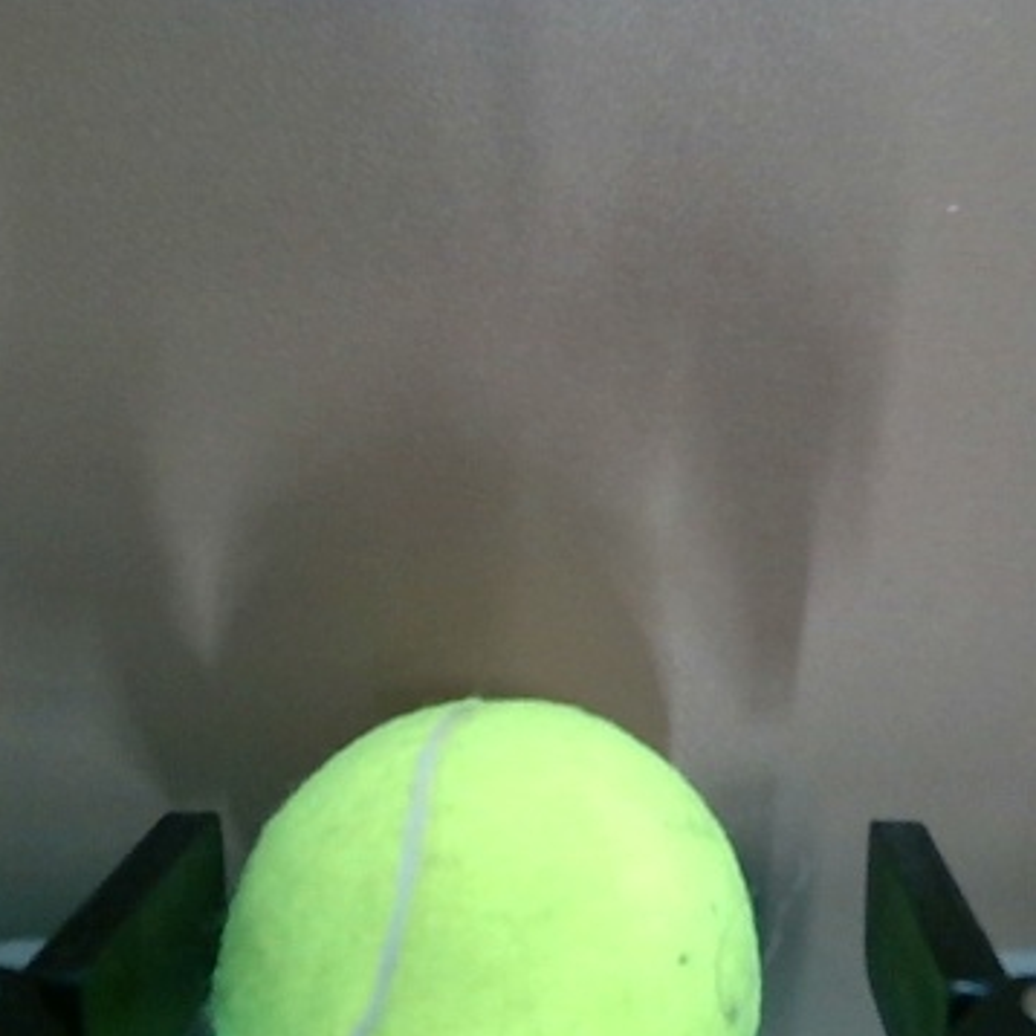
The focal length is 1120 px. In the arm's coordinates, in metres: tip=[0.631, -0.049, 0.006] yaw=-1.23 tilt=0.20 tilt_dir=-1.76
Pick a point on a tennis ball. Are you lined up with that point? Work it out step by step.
Tennis ball: at (487, 924)
Spot straight below the gripper: (555, 849)
Error right in the picture: about -0.011 m
Error up in the picture: about 0.010 m (measured in the arm's xy plane; from this camera angle, the point appears below the landing spot)
Picture right, in the arm's axes = (cos(yaw), sin(yaw)) = (cos(-1.23), sin(-1.23)) = (0.334, -0.942)
Picture up, in the arm's axes = (-sin(yaw), cos(yaw)) = (0.942, 0.334)
Move = error right * picture right + error up * picture up = -0.011 * (0.334, -0.942) + 0.010 * (0.942, 0.334) = (0.006, 0.014) m
Target = tip + move = (0.631, -0.049) + (0.006, 0.014) = (0.637, -0.035) m
Distance to move = sqrt(0.006^2 + 0.014^2) = 0.015 m
Lined up (within 0.02 m)? 0.015 < 0.02, so yes
